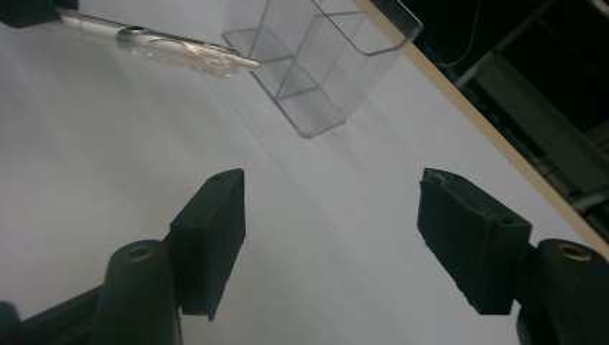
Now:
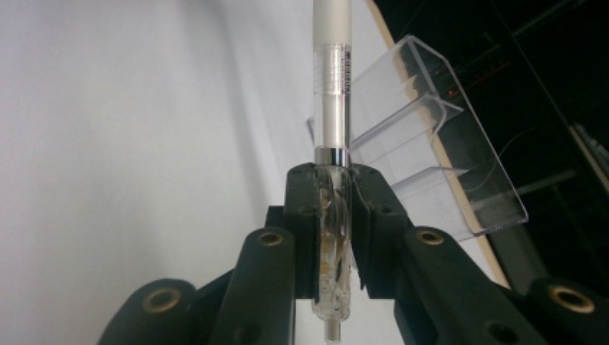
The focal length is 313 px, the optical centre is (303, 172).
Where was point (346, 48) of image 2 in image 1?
out of view
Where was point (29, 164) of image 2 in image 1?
out of view
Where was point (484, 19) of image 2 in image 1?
out of view
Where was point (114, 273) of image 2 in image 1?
[80, 190]
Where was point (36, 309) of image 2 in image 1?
[29, 224]
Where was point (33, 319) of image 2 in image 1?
[30, 230]
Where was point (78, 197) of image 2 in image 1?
[27, 148]
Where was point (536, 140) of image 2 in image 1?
out of view
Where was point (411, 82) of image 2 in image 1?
out of view
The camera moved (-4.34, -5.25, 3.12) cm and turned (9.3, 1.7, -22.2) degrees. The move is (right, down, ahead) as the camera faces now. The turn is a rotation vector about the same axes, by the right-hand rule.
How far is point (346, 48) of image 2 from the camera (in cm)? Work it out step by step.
In image 1: out of view, so can't triangulate
Depth ≈ 9.8 cm
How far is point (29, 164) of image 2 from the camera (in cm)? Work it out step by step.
In image 1: out of view, so can't triangulate
Depth ≈ 12.6 cm
